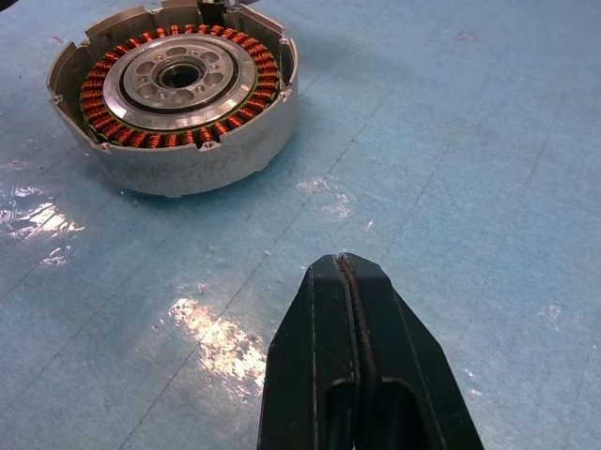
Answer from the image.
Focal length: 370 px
Operator: Give me the depth of the housing at (174, 94). (Unit: cm) Just the number.
Robot: 14.5
Operator: Is it the surface at (134, 397) or the surface at (208, 200) that's farther from the camera?
Robot: surface at (208, 200)
Operator: Checking: how far is the surface at (546, 376) from my camera right now, in cm? Just the number.
Robot: 12.0
Operator: Distance of the surface at (207, 229) from the lens, in cm? Just the number.
Robot: 14.9
Operator: Range to the surface at (131, 166), in cm? Just the number.
Robot: 12.9
Operator: Which is more close to camera, the surface at (556, 60) or the surface at (581, 382)?
Robot: surface at (581, 382)
